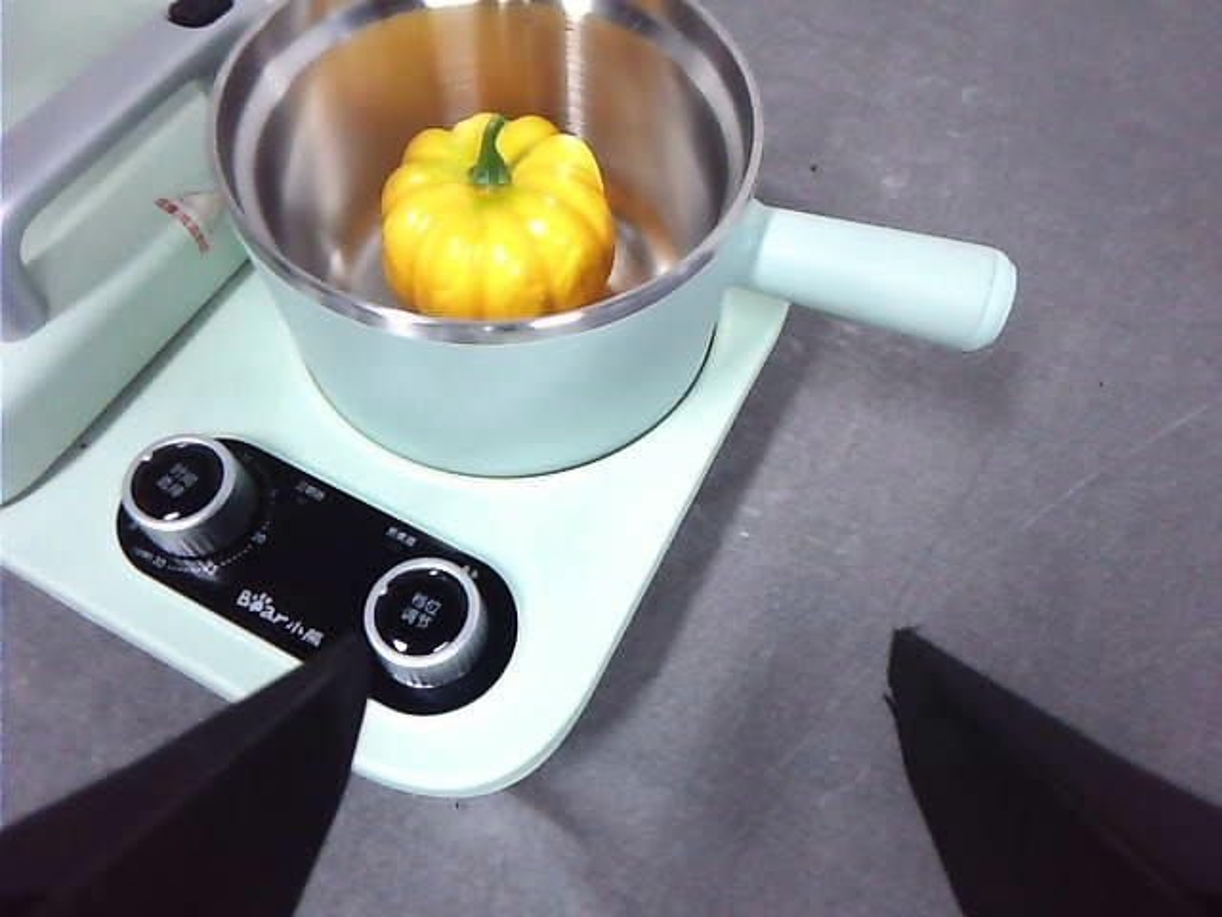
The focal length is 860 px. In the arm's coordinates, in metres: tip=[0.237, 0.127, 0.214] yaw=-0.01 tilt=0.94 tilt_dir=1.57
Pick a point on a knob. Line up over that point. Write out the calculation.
Knob: pixel (188, 495)
Going straight down, the gripper lands at: (629, 862)
Gap right in the image ≈ -0.133 m
Gap up in the image ≈ 0.088 m
Image right, in the arm's axes = (cos(yaw), sin(yaw)) = (cos(-0.01), sin(-0.01)) = (1.000, -0.010)
Image up, in the arm's axes = (-sin(yaw), cos(yaw)) = (0.010, 1.000)
Move = gap right * image right + gap up * image up = -0.133 * (1.000, -0.010) + 0.088 * (0.010, 1.000) = (-0.132, 0.089) m
Goal = tip + move = (0.237, 0.127) + (-0.132, 0.089) = (0.105, 0.216) m
Length of the move = sqrt((-0.132)^2 + 0.089^2) = 0.159 m
Lined up before the move (within 0.02 m)? 0.159 >= 0.02, so no
